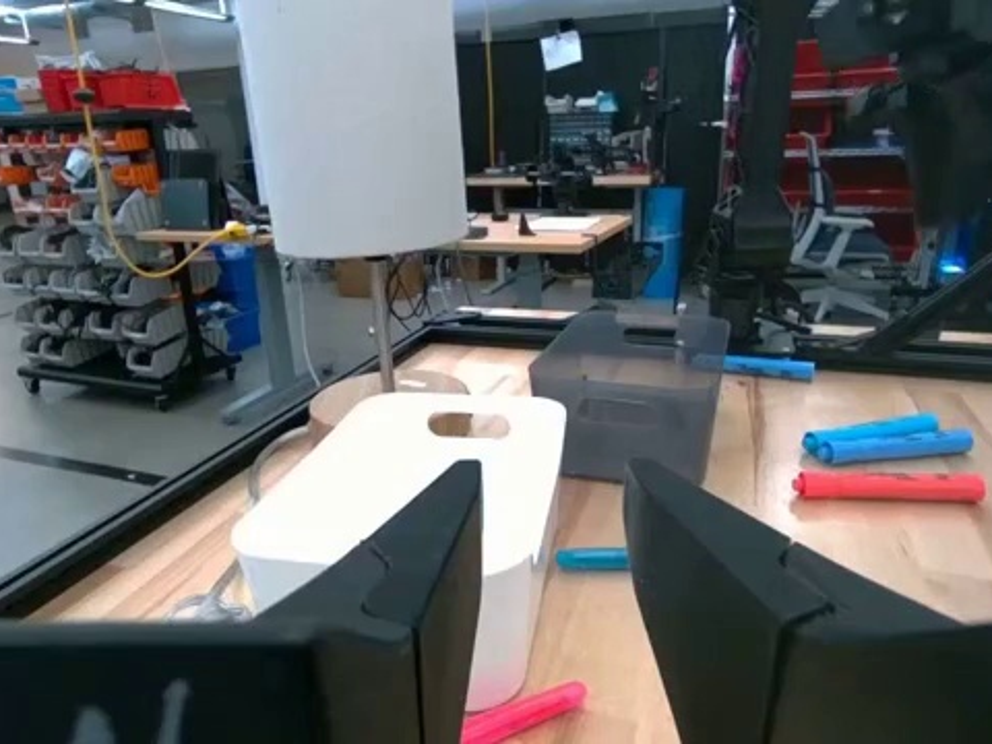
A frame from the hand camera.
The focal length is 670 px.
| fingertip distance (the red marker at (902, 486)) (centimetres) | 43.7 |
